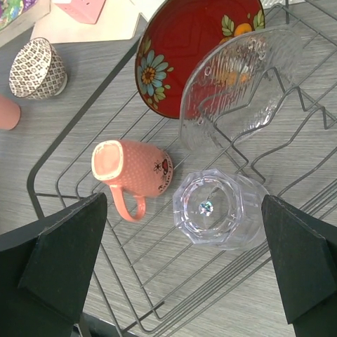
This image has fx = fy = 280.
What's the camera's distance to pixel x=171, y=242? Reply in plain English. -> Depth: 36.3 centimetres.
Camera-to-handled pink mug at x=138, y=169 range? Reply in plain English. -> Roughly 30.4 centimetres from the viewpoint.
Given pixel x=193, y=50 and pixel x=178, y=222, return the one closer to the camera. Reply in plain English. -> Pretty sure it's pixel x=178, y=222.
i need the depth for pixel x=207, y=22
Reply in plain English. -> Roughly 27.6 centimetres.
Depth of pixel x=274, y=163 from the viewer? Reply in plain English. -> 31.5 centimetres or so.
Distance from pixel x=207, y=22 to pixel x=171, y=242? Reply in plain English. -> Roughly 26.4 centimetres.
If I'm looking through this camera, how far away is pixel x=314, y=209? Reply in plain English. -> About 28.4 centimetres.
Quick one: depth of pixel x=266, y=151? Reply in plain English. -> 32.0 centimetres.
